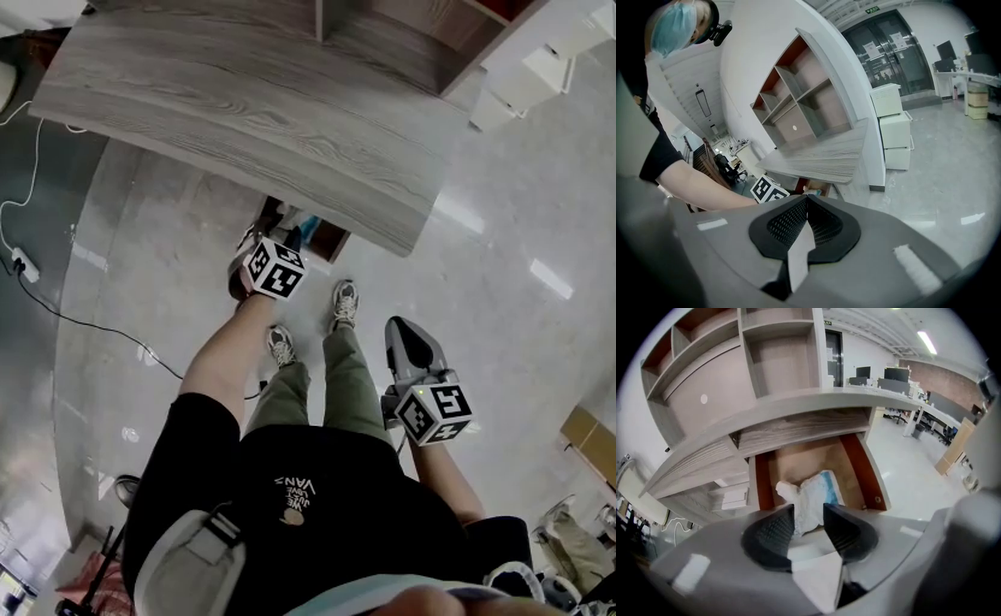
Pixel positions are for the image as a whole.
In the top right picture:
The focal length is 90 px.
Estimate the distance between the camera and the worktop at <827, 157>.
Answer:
32.2 cm.
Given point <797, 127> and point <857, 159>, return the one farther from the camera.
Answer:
Point <797, 127>.
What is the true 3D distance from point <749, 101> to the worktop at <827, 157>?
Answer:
133.1 cm.
